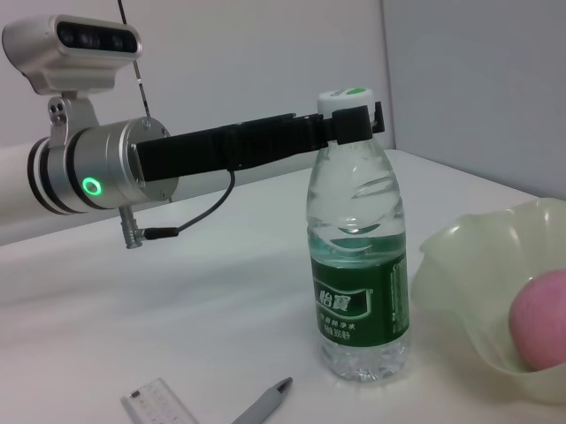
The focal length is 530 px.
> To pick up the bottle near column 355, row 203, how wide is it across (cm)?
Roughly 5.5 centimeters.
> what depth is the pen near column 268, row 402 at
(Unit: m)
That's 0.330 meters.
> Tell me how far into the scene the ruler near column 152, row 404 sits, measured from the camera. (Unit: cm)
Somewhere near 35.2 centimeters.
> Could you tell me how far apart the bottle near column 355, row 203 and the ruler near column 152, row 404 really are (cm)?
My estimate is 18.8 centimeters.
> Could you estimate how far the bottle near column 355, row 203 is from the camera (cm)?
30.0 centimeters.
